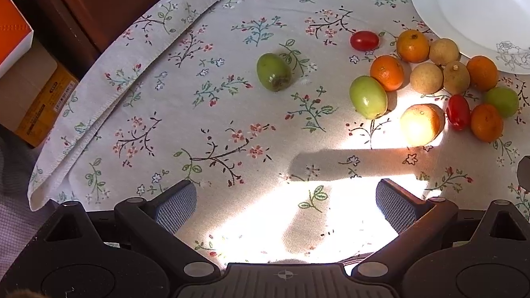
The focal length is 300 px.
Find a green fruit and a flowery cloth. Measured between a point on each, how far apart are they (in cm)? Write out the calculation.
Green fruit: at (369, 97), depth ≈ 22.4 cm
Flowery cloth: at (287, 169), depth ≈ 22.1 cm
Gap in the image plane ≈ 8.3 cm
Depth gap = 22.4 - 22.1 = 0.3 cm
Total distance = √(gap in the image plane² + depth gap²) = √(8.3² + 0.3²) = 8.3 cm
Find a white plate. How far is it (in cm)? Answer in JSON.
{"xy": [472, 4], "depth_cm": 29.6}
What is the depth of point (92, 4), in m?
0.233
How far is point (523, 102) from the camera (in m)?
0.224
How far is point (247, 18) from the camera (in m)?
0.316
